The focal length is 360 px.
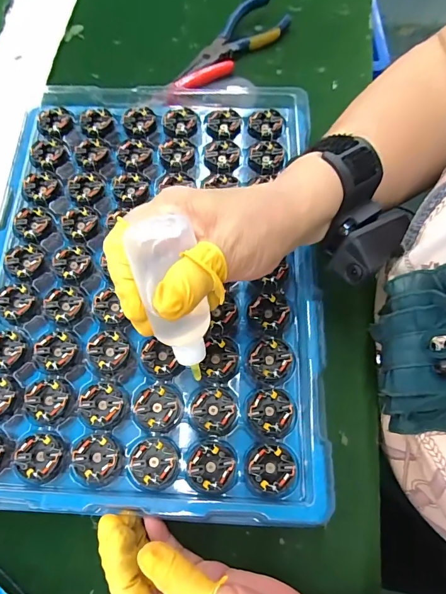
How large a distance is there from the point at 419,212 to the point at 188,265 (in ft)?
0.55

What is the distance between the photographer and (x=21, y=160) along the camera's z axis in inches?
13.54

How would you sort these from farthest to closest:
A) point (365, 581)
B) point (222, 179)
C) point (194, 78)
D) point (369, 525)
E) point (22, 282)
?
point (194, 78) > point (222, 179) > point (22, 282) > point (369, 525) > point (365, 581)

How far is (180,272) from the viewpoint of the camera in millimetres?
175

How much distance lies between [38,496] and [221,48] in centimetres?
47.5

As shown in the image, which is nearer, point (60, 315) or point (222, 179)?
point (60, 315)

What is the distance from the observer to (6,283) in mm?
278

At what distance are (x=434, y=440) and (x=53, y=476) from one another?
0.784 feet

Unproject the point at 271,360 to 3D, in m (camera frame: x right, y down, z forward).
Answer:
(0.034, 0.051, 0.264)

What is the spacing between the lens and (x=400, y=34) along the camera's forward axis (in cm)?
155.7

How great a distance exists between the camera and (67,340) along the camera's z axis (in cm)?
25.7

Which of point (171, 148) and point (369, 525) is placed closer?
point (369, 525)

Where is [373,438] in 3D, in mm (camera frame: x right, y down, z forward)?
(114, 111, 267)

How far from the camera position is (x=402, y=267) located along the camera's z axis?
254 mm

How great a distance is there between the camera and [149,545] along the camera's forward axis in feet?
0.57

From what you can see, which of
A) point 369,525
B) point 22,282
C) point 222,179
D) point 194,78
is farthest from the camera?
point 194,78

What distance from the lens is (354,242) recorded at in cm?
24.2

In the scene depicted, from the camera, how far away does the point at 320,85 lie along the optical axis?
44.1cm

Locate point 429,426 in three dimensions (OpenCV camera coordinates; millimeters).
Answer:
(118, 78, 207)

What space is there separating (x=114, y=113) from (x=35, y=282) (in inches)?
7.66

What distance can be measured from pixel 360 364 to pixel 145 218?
0.681 feet

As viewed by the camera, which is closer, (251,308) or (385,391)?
(385,391)

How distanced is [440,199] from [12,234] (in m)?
0.31
